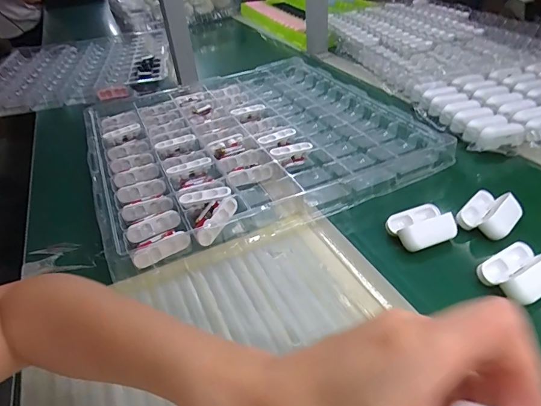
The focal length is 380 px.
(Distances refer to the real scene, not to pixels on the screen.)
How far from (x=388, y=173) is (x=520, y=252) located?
0.599 ft

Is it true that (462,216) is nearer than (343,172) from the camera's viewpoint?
Yes

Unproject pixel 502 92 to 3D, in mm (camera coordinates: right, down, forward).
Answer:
(395, -188, 652)

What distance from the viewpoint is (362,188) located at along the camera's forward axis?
0.505 m

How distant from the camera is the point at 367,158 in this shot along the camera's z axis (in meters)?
0.542

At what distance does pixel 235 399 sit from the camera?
15.8 centimetres

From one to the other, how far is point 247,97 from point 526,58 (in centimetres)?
53.2

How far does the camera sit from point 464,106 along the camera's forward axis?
615mm

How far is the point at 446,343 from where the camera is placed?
0.136 meters

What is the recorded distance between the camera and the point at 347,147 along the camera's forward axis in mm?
569

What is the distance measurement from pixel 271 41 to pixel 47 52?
638mm

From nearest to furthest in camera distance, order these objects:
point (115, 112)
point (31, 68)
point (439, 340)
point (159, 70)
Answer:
point (439, 340)
point (115, 112)
point (159, 70)
point (31, 68)

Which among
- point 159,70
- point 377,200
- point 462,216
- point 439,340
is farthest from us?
point 159,70

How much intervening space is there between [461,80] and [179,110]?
51.3 cm

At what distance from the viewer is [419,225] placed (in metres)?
0.409

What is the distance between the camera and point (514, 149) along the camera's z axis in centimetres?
53.5

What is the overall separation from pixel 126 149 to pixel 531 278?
0.555m

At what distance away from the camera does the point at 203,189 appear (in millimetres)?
493

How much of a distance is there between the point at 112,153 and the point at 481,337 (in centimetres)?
57.2

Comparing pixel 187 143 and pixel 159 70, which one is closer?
pixel 187 143

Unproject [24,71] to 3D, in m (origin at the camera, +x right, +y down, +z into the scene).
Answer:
(-0.654, -0.350, 1.019)

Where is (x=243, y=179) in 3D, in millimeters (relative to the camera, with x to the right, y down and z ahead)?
(-37, -32, 524)

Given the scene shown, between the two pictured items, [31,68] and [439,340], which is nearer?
[439,340]
